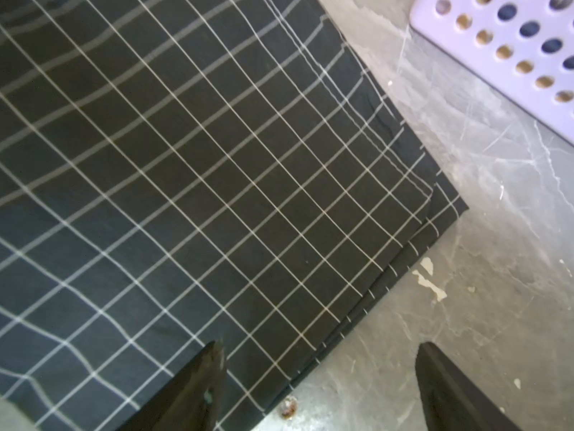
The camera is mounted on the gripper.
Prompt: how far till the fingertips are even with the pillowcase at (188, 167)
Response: 6 cm.

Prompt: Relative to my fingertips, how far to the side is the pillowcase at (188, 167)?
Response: 7 cm to the left.

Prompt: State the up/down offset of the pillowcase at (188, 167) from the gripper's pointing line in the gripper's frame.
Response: 5 cm up.

